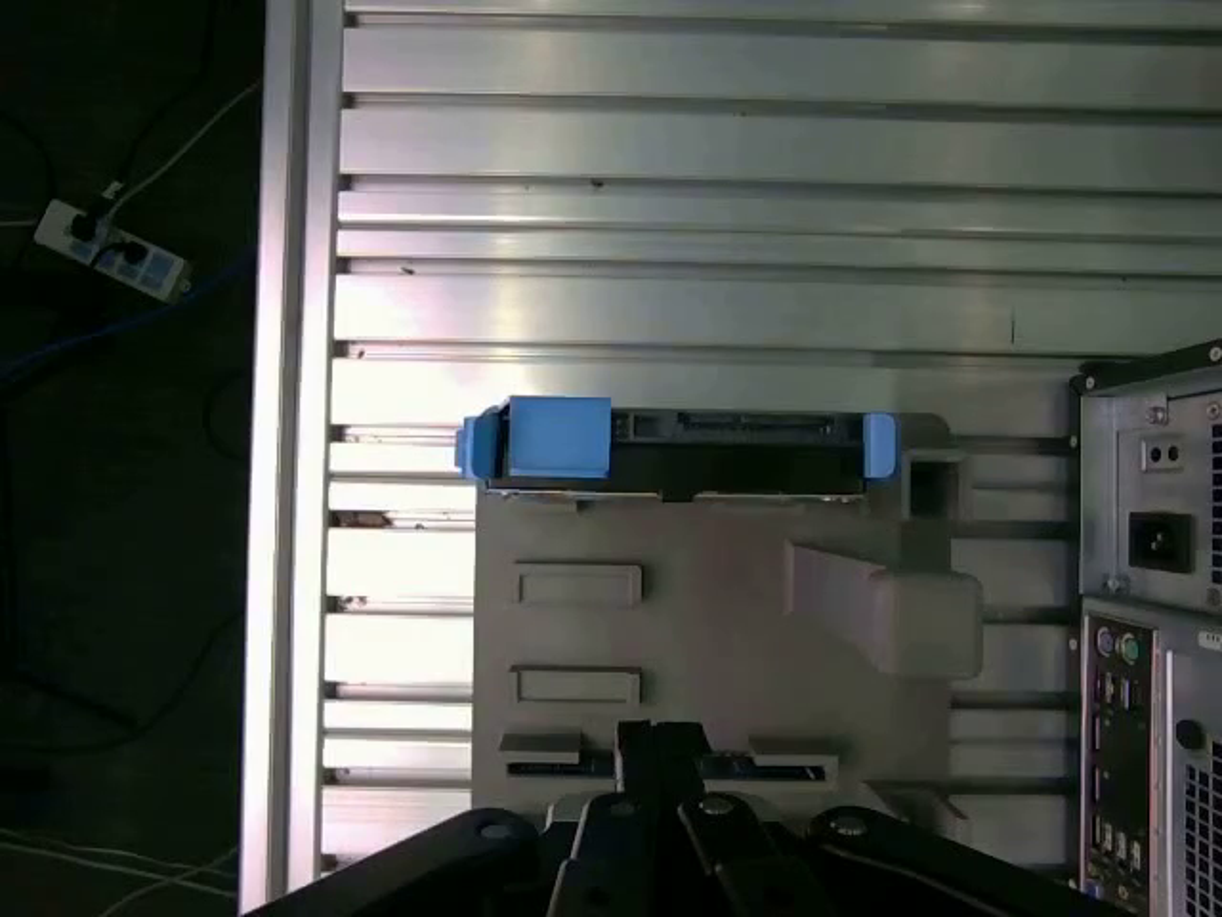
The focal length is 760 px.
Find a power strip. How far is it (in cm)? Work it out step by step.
Pixel: (159, 276)
Endpoints: (43, 219), (188, 287)
Size in the image = sqrt((188 - 43)^2 + (287 - 219)^2) = 160 px
Physical size: about 23.4 cm
Depth = focal length * physical size / size in the image = 760 * 23.4 / 160 = 111.2 cm
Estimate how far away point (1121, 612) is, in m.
0.32
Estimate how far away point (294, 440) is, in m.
0.36
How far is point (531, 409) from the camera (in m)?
0.20
